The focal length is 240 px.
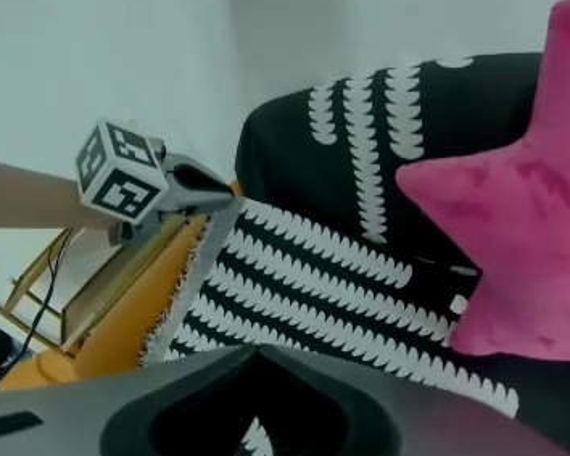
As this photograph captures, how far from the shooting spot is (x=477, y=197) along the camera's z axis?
17.8cm

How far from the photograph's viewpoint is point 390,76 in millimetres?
297

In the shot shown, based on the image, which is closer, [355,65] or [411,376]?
[411,376]

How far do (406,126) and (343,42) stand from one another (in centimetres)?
16.9

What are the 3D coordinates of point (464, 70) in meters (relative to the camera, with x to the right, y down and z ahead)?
(0.221, -0.188, 0.231)

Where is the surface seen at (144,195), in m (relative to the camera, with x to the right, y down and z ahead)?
(-0.143, -0.033, 0.222)

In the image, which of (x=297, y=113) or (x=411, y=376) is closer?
(x=411, y=376)

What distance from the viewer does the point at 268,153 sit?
1.615 ft

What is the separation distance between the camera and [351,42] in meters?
0.319

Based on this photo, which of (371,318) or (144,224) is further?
(371,318)

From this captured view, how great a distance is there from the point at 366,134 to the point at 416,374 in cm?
34.0

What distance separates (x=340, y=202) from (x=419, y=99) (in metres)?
0.216

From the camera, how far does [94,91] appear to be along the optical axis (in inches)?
29.32

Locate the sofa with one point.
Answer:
[562,408]

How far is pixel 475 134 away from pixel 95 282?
3.969 feet

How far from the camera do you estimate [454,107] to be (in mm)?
252

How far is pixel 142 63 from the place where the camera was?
616 mm

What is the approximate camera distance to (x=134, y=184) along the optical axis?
0.677ft
